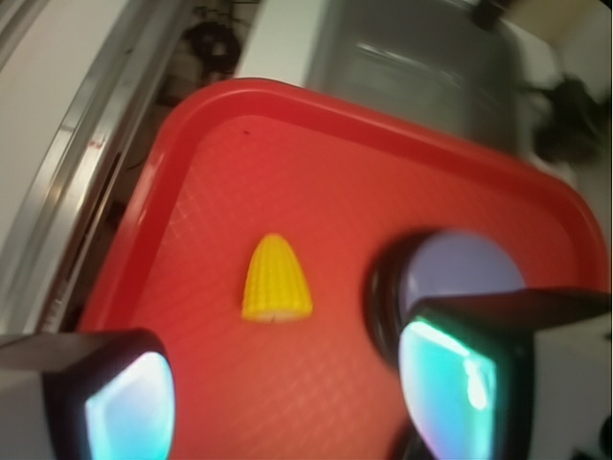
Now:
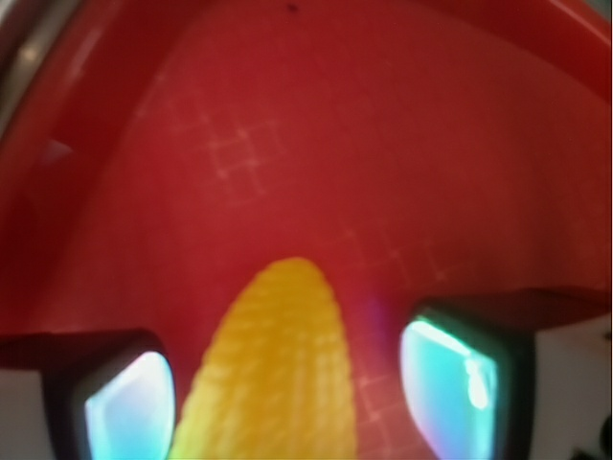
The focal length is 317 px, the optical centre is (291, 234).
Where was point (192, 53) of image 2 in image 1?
[204, 155]
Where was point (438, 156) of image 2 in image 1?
[319, 189]
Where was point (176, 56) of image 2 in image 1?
[197, 157]
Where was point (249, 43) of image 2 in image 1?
[231, 149]
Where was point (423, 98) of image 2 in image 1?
[309, 166]
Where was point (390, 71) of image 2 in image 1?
[293, 156]
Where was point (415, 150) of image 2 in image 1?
[309, 188]
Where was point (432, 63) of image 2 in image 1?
[310, 150]
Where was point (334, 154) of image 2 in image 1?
[277, 194]
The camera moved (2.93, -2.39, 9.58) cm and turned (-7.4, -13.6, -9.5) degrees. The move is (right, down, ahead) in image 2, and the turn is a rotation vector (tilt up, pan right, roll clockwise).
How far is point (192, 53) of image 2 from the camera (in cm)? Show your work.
Same point in image 1: (204, 155)
Lens distortion: too large to triangulate
Depth by eye ≈ 8.0 cm
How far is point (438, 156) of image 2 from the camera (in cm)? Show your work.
Same point in image 1: (319, 189)
Lens distortion: small
With the camera's turn undone = (319, 189) rotated by (7.4, 13.6, 9.5) degrees = (411, 155)
Parallax in x = 411 - 438 = -27 px
Pixels from centre = 411 - 291 = 120 px
Depth = (focal length * move right - pixels from centre * move ahead) / parallax = (317 * 2.93 - 120 * 9.58) / (-27) = (928.81 - 1149.6) / (-27) = -220.79 / (-27) = 8.2 cm
